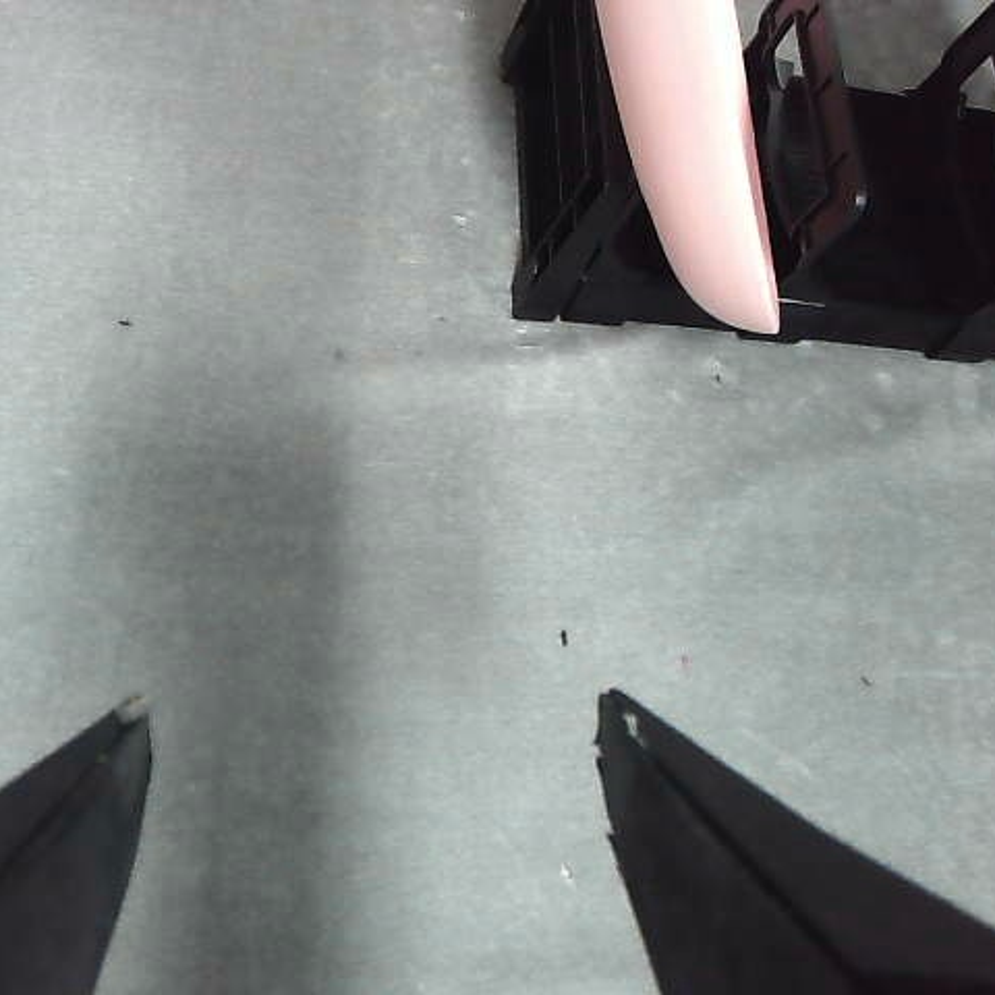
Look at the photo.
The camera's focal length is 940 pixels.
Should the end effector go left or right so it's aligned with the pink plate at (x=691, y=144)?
I'd say right.

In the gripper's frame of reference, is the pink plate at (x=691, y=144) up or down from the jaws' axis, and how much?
Move 7.1 centimeters up.

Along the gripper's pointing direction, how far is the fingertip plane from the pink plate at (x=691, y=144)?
It's 13.0 centimeters.

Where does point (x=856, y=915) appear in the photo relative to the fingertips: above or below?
Point (x=856, y=915) appears below the fingertips in the photo.

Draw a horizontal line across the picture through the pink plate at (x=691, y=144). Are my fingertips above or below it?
The fingertips appear below the pink plate at (x=691, y=144) in the picture.

